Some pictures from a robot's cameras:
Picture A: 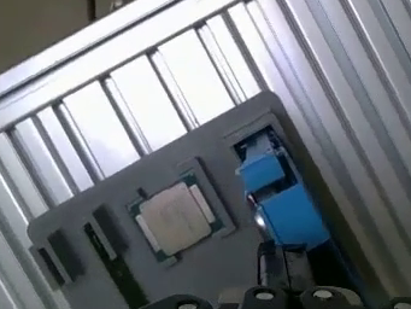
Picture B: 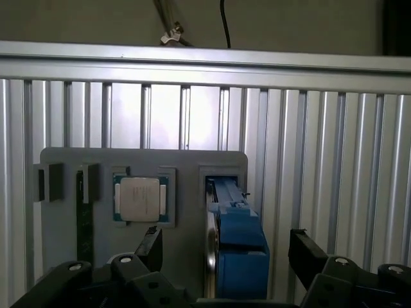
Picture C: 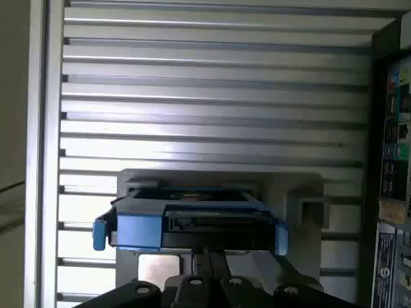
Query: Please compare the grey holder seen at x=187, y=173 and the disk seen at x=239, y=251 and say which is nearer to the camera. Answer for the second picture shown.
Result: disk
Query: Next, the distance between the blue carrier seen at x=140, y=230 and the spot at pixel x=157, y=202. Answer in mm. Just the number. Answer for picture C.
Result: 45
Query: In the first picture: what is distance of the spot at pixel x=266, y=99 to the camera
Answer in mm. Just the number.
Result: 332
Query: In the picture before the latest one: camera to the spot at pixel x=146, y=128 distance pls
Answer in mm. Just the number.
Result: 257
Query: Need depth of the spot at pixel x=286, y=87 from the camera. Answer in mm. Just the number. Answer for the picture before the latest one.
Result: 254
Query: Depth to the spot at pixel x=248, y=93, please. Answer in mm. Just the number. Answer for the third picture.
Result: 345
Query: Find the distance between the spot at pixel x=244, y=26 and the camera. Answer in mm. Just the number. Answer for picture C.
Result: 345
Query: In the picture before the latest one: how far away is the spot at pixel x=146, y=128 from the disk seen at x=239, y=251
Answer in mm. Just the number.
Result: 185
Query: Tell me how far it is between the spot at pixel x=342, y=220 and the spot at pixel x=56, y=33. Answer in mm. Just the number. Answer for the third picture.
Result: 366
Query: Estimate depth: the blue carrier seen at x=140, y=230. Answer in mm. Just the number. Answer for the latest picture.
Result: 185
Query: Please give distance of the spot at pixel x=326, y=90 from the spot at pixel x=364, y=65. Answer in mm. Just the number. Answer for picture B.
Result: 46
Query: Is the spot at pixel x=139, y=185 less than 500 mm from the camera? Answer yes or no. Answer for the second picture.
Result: Yes
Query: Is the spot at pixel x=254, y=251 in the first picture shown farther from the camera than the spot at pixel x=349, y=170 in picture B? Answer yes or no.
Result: Yes
